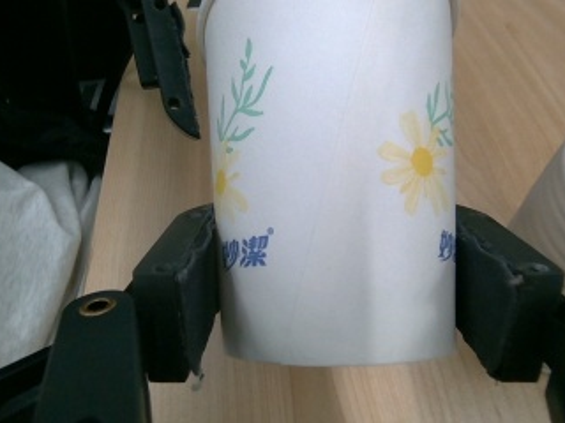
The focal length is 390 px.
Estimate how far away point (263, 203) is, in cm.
7.6
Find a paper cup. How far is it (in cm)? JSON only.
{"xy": [331, 69], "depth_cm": 7.2}
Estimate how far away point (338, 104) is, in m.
0.07
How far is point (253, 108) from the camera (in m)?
0.08
